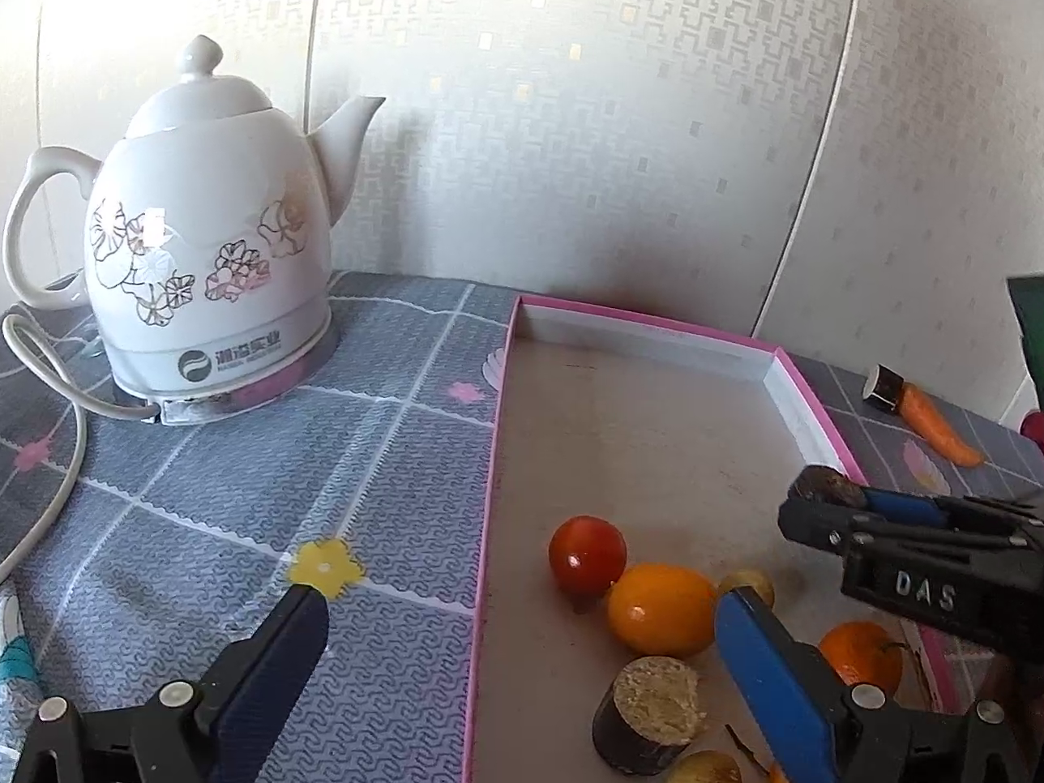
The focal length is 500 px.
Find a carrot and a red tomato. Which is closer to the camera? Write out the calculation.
Carrot: at (930, 425), depth: about 30.8 cm
Red tomato: at (588, 554), depth: about 16.8 cm
Compare the depths: 16.8 < 30.8
Closer: red tomato
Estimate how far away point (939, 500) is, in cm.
16.0
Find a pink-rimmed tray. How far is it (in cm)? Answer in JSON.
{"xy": [801, 400], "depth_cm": 27.5}
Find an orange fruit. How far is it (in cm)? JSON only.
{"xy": [661, 609], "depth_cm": 14.7}
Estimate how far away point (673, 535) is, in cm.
20.8
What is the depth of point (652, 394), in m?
0.29
